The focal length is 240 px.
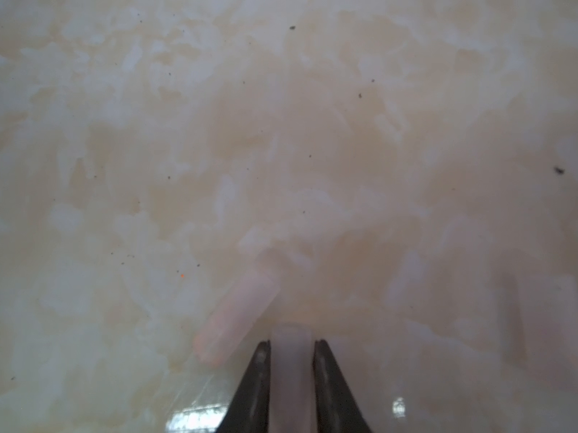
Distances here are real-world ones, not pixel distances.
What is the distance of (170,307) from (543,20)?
0.205 metres

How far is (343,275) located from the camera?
101mm

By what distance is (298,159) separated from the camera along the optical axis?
109mm

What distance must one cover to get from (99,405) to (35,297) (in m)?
0.054

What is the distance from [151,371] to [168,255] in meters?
0.045

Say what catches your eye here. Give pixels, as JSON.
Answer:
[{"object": "clear cap", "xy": [290, 374]}]

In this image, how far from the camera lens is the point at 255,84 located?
0.380 feet

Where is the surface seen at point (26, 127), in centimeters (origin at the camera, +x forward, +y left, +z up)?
(12.2, 13.1, 4.2)

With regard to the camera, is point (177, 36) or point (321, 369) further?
point (177, 36)

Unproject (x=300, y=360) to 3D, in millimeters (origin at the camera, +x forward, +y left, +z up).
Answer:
(98, -5, -55)

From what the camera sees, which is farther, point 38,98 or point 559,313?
point 38,98

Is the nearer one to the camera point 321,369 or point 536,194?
point 321,369

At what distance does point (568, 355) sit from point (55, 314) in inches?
8.33

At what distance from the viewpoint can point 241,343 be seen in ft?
0.331

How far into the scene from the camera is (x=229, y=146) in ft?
0.370

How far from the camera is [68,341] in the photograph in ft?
0.351

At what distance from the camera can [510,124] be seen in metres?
0.104

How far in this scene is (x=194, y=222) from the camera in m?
0.109
